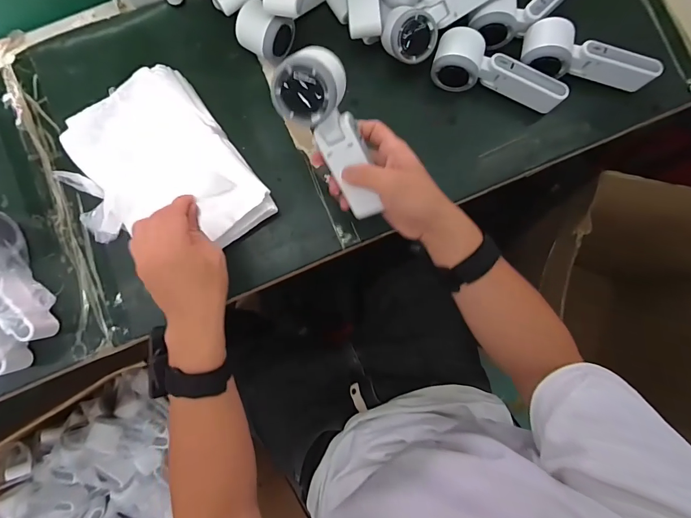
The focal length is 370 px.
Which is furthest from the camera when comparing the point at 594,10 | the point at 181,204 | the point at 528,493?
the point at 594,10

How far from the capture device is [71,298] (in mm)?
463

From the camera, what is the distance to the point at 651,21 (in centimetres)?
48.5

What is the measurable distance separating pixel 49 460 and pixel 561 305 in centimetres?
100.4

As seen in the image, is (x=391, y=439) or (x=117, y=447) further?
(x=117, y=447)

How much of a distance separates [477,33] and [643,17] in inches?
10.26

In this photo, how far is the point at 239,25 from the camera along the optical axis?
44.7 cm

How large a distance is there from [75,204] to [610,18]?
78.5cm

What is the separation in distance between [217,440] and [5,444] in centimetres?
73.5

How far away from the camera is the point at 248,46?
456 mm

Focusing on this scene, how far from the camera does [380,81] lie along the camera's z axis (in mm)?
484

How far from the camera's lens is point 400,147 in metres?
0.359

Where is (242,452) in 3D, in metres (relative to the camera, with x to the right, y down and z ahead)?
(-0.102, 0.192, 0.381)

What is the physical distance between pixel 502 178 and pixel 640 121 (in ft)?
0.631

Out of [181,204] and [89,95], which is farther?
[89,95]

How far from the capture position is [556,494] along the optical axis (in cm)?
28.1

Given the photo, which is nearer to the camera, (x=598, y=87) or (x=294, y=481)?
(x=598, y=87)

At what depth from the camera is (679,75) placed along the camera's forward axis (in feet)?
1.559

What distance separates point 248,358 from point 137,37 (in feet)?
1.641

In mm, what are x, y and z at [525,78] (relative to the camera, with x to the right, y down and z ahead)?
(218, -219, 439)

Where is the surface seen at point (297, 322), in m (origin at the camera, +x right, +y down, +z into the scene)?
(-0.138, 0.183, 1.089)

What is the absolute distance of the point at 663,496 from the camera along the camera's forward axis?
25.6 cm

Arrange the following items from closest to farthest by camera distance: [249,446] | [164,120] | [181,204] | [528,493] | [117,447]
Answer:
[528,493] → [181,204] → [249,446] → [164,120] → [117,447]
